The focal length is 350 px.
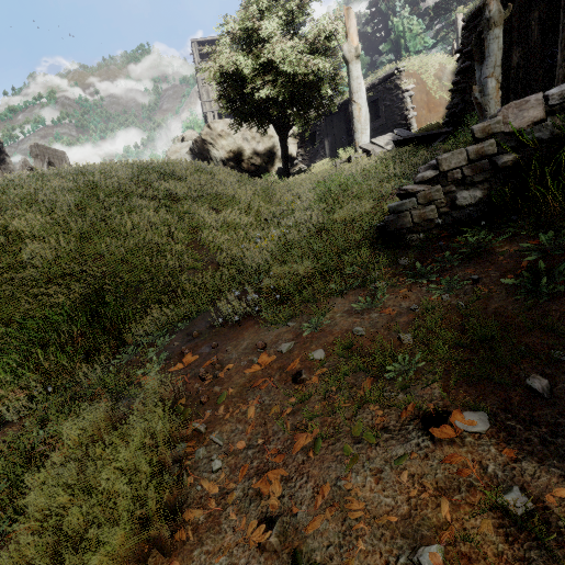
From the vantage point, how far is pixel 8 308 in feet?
15.0

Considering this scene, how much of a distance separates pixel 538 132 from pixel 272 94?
12363 mm

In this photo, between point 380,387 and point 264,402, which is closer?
point 380,387

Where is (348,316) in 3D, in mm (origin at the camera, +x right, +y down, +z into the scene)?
(467, 242, 2526)

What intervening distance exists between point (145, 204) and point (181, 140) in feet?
75.2

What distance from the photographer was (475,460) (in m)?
1.28

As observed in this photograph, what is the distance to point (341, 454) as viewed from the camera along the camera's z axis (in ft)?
5.02

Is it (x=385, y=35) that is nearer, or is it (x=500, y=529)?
(x=500, y=529)

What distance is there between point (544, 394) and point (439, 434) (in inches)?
17.2

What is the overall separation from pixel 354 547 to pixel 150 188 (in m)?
6.94

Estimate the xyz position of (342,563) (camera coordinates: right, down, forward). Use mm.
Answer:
(195, 915, 1167)

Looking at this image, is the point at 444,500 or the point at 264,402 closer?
the point at 444,500

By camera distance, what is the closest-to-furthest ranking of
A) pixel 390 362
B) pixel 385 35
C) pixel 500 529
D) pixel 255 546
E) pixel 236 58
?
pixel 500 529, pixel 255 546, pixel 390 362, pixel 236 58, pixel 385 35

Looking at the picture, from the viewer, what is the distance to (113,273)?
4.49 meters

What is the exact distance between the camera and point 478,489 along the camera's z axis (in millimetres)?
1213

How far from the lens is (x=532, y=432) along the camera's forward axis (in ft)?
4.31

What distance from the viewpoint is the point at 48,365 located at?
11.7ft

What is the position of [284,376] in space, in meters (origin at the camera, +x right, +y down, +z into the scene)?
(0.01, 0.58, 2.18)

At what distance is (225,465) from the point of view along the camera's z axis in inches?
67.9

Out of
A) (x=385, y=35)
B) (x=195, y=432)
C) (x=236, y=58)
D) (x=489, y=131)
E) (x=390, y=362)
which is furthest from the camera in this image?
(x=385, y=35)

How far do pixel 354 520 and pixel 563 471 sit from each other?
27.5 inches

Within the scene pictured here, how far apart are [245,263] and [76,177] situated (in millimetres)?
4366

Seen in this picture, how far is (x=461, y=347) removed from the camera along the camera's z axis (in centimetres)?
183
